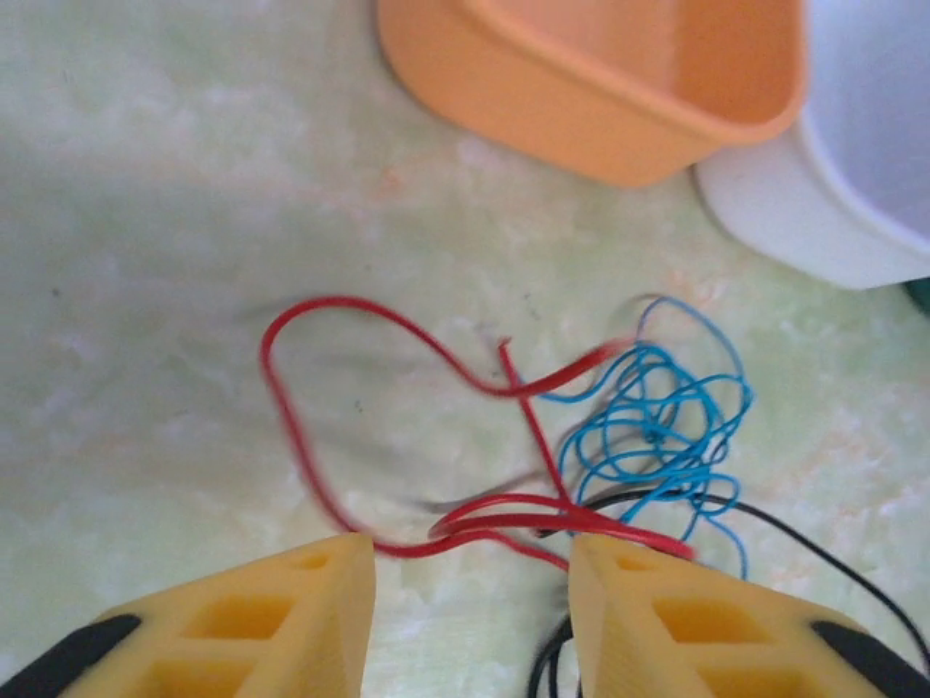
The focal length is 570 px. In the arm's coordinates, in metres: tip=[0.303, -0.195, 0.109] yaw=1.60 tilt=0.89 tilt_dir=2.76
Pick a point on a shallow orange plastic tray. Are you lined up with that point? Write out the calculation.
Shallow orange plastic tray: pixel (618, 90)
Where the gripper would land if it went straight down: (337, 517)
Offset right in the picture ≈ 0.059 m
Offset up in the picture ≈ 0.125 m
Picture right, in the arm's axes = (cos(yaw), sin(yaw)) = (cos(1.60), sin(1.60)) = (-0.029, 1.000)
Picture up, in the arm's axes = (-sin(yaw), cos(yaw)) = (-1.000, -0.029)
Move = offset right × picture right + offset up × picture up = 0.059 × (-0.029, 1.000) + 0.125 × (-1.000, -0.029) = (-0.127, 0.055) m
Goal = tip + move = (0.303, -0.195) + (-0.127, 0.055) = (0.176, -0.140) m
Length of the move = √((-0.127)² + 0.055²) = 0.138 m
Lined up (within 0.02 m)? 0.138 ≥ 0.02, so no
